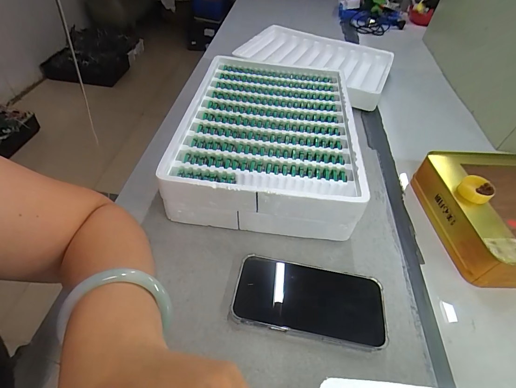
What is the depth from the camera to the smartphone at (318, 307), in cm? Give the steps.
Edges: (235, 288), (385, 318)
True span across the view ≈ 16.9 cm
Span in the image = sqrt((385 - 235)^2 + (318 - 288)^2) = 153 px
Focal length ≈ 290 px
Depth = focal length * true span / span in the image = 290 * 16.9 / 153 = 32.0 cm
